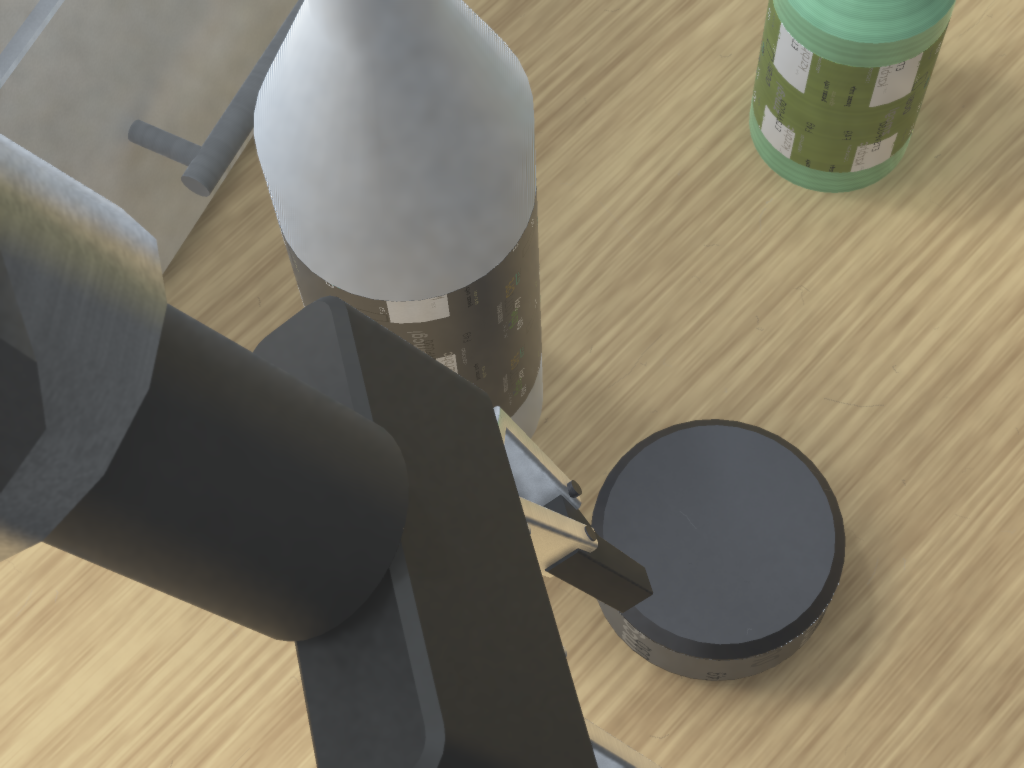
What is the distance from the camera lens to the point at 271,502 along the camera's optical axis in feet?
1.03

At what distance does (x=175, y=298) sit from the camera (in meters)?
0.66

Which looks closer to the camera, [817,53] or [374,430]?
[374,430]

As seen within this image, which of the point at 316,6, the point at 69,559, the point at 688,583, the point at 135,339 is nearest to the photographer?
the point at 135,339

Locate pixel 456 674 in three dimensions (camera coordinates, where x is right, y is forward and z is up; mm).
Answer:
(-11, 335, -56)

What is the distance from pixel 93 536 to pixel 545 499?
0.17 metres

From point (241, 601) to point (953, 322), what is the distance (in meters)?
0.39

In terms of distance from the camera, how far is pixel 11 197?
0.877 ft

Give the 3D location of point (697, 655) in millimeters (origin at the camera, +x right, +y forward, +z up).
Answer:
(60, 560, -88)

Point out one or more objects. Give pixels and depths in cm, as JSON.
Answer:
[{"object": "can", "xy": [722, 547], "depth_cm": 57.2}]

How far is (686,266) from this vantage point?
0.66m

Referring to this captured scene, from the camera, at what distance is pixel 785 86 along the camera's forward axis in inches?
24.47

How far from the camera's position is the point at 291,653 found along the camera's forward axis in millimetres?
597

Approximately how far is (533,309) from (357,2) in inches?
6.60

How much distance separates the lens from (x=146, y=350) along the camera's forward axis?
0.28 meters

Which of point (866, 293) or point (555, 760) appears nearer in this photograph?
point (555, 760)

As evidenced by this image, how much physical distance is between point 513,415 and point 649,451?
48mm

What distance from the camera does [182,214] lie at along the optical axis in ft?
2.12
